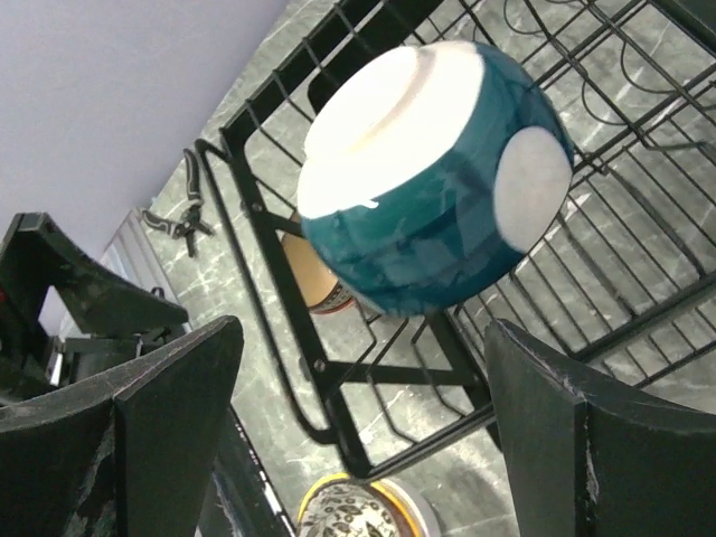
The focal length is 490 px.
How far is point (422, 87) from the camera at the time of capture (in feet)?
0.529

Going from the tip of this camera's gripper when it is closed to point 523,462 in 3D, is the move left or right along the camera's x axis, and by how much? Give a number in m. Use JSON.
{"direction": "right", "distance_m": 0.036}

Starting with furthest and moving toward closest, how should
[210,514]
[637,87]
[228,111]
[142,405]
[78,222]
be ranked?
[78,222] → [228,111] → [210,514] → [637,87] → [142,405]

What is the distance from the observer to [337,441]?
20.2cm

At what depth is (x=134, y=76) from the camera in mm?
651

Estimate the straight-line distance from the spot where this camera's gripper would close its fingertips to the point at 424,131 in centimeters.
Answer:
6.5

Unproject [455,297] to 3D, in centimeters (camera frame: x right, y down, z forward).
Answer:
(3.5, 1.0, 17.2)

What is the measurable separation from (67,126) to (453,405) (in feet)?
1.972

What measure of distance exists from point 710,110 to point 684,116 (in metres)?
0.018

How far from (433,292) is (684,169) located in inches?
11.87

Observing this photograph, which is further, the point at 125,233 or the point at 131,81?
the point at 125,233

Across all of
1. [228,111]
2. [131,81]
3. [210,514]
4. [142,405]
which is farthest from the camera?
[228,111]

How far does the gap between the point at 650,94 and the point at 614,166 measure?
64 millimetres

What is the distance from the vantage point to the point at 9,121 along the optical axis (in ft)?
2.000

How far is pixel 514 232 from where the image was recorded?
0.160 metres

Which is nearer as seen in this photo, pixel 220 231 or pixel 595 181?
pixel 595 181

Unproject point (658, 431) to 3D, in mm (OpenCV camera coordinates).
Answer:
(36, 20, 57)

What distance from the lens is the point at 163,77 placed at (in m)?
0.672

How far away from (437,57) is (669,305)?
11.3 cm

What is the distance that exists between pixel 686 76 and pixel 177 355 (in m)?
0.429

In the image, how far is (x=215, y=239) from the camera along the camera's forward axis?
26.17 inches

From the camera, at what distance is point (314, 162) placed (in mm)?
185

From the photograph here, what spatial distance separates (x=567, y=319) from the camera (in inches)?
15.19

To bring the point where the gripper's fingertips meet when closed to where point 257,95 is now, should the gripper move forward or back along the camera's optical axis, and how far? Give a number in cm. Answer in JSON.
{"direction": "forward", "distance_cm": 11.5}

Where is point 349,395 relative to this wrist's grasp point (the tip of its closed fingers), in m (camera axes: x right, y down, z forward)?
(-0.010, 0.110, 0.343)

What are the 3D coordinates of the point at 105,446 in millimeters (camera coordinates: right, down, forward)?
(-41, 29, 80)

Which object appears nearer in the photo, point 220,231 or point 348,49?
point 348,49
